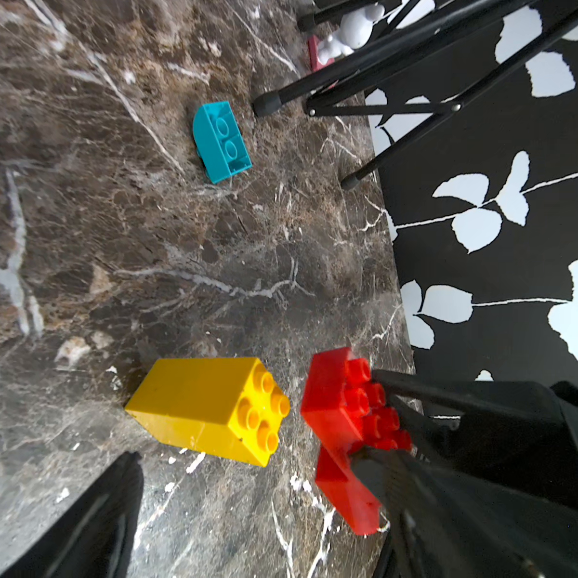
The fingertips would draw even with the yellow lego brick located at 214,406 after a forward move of 4 cm.
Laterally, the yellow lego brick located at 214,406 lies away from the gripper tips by 2 cm left.
